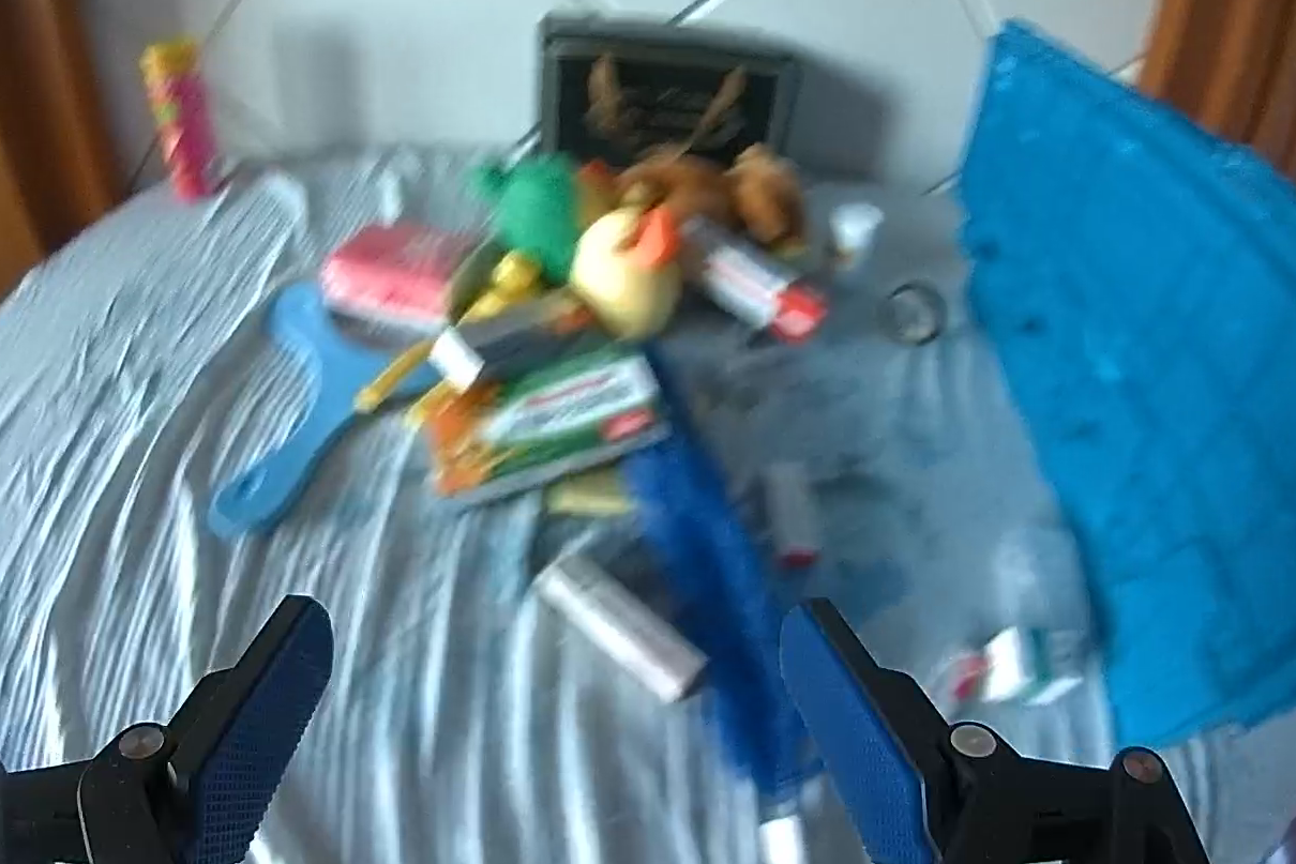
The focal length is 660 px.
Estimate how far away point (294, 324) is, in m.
0.523
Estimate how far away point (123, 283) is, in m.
0.584
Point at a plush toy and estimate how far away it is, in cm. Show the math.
Position in the image: (531, 196)
Endpoints: (522, 159), (545, 275)
Apparent size = sqrt((545 - 522)^2 + (275 - 159)^2) = 118 px
Physical size ≈ 9.7 cm
Depth = focal length * physical size / apparent size = 660 * 9.7 / 118 = 54.3 cm
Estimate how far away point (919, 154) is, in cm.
77.9
